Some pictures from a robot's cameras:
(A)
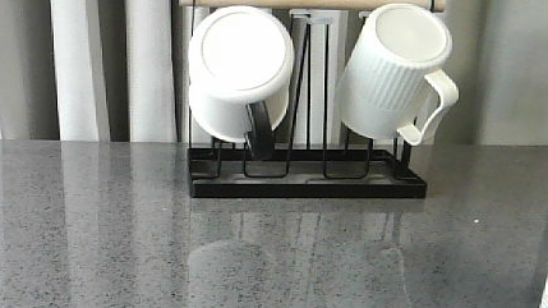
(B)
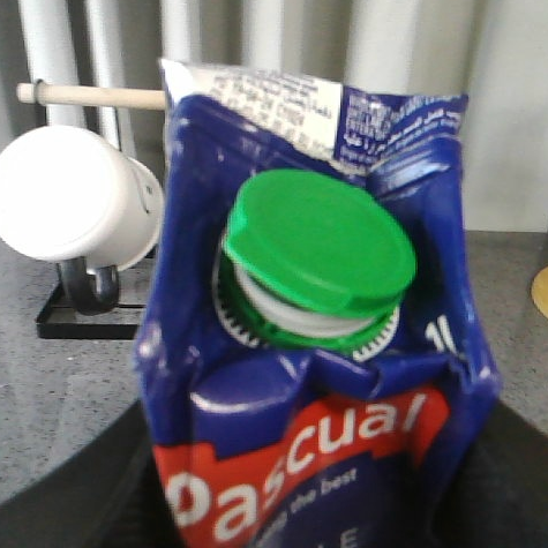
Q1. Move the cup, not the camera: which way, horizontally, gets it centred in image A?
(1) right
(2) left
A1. 2

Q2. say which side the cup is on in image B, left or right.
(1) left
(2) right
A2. 1

